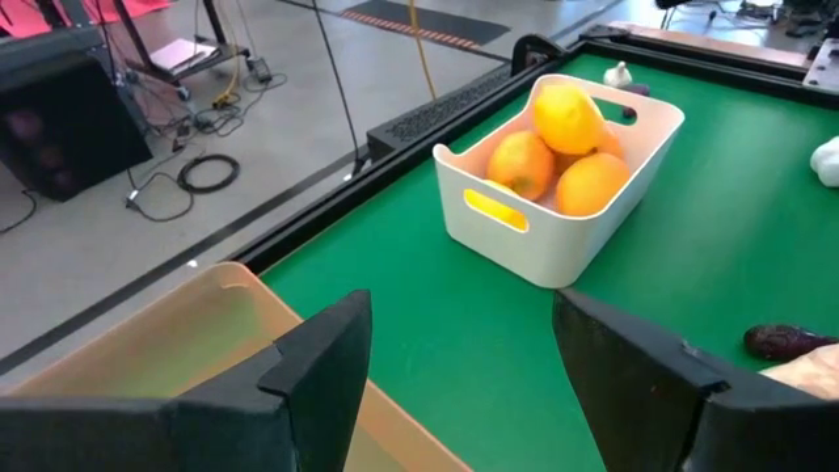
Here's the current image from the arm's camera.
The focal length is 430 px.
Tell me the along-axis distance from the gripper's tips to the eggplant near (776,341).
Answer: 0.136 m
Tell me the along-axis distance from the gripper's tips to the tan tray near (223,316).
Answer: 0.153 m
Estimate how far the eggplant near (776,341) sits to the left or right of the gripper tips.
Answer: right: 0.217 m
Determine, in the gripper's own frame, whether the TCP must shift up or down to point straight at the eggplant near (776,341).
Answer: down
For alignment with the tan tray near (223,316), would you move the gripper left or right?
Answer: left
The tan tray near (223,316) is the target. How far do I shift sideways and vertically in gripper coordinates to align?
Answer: left: 0.145 m / down: 0.090 m
